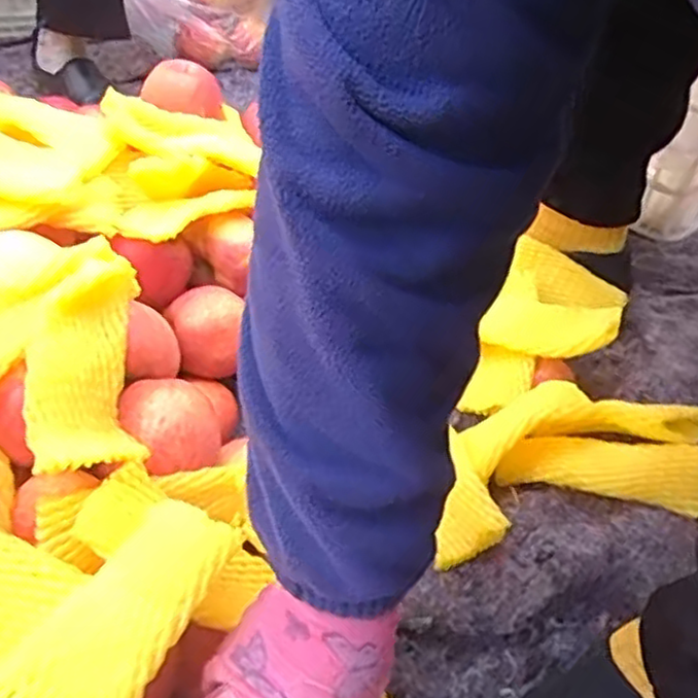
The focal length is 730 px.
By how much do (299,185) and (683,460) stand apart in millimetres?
398

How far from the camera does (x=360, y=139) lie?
236 millimetres

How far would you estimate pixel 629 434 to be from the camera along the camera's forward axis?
1.808 ft

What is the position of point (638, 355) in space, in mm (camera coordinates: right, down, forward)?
(267, 5, 683)

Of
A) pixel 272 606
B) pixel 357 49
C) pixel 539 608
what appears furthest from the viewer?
pixel 539 608

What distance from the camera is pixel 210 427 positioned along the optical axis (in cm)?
50.9

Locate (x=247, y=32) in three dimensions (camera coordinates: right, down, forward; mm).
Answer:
(-147, -458, 1021)

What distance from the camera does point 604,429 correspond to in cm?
55.7

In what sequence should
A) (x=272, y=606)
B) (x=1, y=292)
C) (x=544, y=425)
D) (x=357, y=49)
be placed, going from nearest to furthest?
(x=357, y=49) → (x=272, y=606) → (x=1, y=292) → (x=544, y=425)

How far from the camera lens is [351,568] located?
1.065 feet

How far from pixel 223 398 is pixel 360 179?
1.237ft

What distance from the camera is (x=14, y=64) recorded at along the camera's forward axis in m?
1.049

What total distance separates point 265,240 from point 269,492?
0.116m

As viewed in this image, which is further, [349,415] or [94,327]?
[94,327]

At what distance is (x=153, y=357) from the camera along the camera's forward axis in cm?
53.0

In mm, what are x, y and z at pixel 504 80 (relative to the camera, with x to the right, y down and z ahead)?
(52, -89, 238)

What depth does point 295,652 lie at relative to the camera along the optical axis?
14.78 inches

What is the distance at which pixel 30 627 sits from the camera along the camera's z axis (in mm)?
374

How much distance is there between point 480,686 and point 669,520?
17.1 cm

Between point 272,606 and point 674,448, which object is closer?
point 272,606

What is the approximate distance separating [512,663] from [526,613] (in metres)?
0.035

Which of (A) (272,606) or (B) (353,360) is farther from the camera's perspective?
(A) (272,606)

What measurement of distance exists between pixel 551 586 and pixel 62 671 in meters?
0.318
